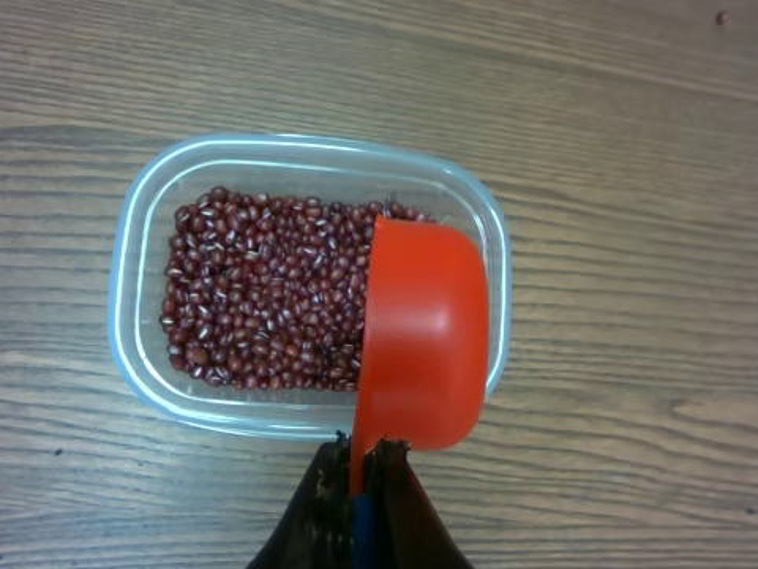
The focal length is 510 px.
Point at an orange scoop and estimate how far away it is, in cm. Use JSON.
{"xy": [425, 365], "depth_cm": 11.3}
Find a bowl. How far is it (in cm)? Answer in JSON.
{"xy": [280, 165], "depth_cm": 21.5}
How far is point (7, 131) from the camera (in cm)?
26.0
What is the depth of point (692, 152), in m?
0.327
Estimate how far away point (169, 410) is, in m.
0.187
